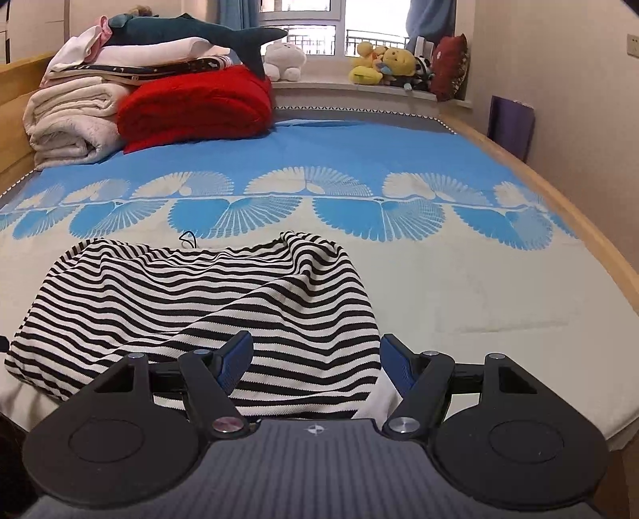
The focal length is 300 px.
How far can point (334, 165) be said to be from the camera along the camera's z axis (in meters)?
0.724

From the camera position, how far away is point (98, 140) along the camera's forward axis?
2.603 feet

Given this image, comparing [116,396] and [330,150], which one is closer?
[116,396]

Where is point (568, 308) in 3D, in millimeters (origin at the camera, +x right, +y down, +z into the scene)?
(401, 62, 354)

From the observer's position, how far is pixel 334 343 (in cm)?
28.6

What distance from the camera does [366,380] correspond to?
0.822 ft

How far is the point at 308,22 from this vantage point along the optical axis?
1564 millimetres

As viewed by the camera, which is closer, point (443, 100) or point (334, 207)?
point (334, 207)

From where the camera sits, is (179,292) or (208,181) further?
(208,181)

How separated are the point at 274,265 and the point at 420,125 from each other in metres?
1.093

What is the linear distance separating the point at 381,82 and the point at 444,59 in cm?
35.0

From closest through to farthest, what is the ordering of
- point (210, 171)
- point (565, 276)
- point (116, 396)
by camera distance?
point (116, 396) → point (565, 276) → point (210, 171)

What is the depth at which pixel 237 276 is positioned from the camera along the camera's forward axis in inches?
13.49

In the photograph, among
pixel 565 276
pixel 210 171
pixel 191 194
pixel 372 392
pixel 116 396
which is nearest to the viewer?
pixel 116 396

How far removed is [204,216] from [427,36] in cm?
175.2

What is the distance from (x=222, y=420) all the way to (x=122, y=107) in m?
1.146

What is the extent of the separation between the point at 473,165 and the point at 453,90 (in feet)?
2.311

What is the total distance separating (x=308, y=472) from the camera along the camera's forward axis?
4.5 cm

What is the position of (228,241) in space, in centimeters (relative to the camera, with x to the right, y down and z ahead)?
(-14.8, -4.7, 47.5)

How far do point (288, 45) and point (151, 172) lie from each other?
0.980 m

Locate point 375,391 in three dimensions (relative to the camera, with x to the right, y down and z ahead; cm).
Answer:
(4.9, 10.5, 24.0)

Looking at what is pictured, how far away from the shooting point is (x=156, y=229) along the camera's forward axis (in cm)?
50.2

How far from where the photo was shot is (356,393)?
0.240 meters
